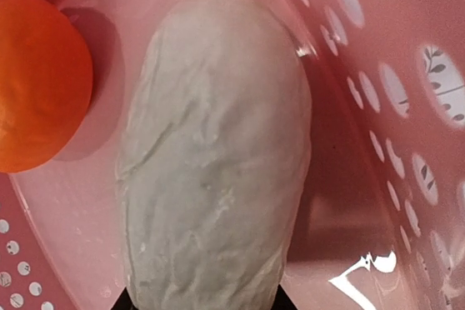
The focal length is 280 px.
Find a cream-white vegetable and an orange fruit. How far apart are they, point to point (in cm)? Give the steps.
Cream-white vegetable: pixel (215, 168), depth ≈ 6.2 cm
Orange fruit: pixel (19, 82), depth ≈ 7.5 cm
Difference in the image plane ≈ 6.4 cm
Depth difference = 7.5 - 6.2 = 1.3 cm
Total distance = √(difference in the image plane² + depth difference²) = √(6.4² + 1.3²) = 6.5 cm
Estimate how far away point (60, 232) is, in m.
0.150
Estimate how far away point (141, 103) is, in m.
0.072
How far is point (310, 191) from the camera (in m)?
0.092
